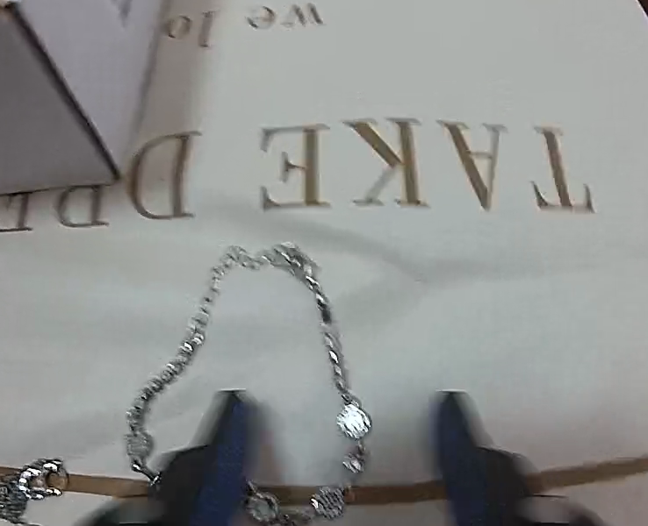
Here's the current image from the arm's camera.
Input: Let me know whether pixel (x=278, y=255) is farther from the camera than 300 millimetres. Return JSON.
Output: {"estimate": false}
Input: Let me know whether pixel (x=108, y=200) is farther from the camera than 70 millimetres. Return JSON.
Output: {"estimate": true}
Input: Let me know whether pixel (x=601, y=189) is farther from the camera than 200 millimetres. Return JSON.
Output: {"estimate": false}
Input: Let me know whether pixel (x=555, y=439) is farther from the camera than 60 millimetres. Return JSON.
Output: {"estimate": true}
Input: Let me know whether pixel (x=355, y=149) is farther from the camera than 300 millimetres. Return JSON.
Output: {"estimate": false}
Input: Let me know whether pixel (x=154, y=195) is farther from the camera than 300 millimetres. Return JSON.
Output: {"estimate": false}
